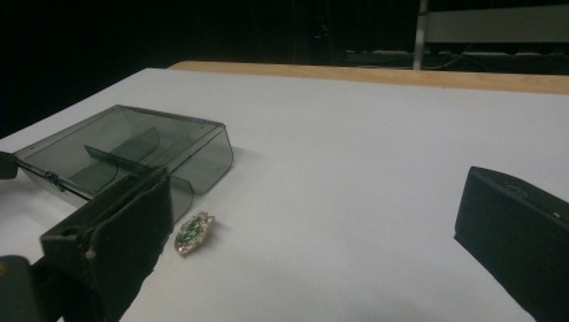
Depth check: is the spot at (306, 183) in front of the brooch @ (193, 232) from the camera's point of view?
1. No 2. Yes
1

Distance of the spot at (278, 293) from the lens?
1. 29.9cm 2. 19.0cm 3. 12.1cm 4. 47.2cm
2

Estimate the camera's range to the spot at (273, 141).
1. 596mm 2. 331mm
2

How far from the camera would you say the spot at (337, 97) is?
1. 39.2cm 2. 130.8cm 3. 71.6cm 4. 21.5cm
1

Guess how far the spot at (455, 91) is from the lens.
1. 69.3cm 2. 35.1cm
2

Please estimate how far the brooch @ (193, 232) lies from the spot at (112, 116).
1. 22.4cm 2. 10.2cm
1

